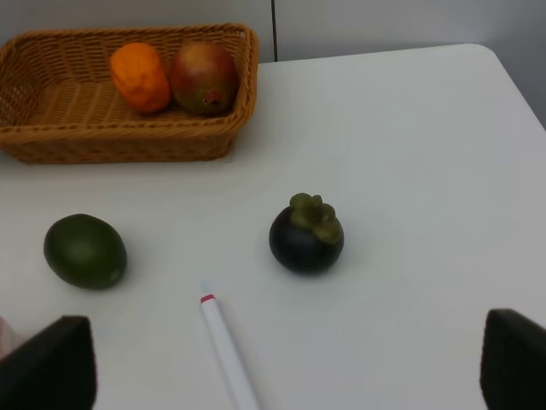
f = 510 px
Input: What is the Euclidean distance between the tan basket @ (128, 142) and the surface at (426, 135)? Measure in m.
Output: 0.305 metres
Input: Find the marker. Give the pixel, then the depth in m.
Output: (227, 341), 0.387 metres
Input: Where in the image can you see the mangosteen?
Output: (307, 235)
Input: i need the depth for the lime
Measure in m.
Output: 0.406 metres
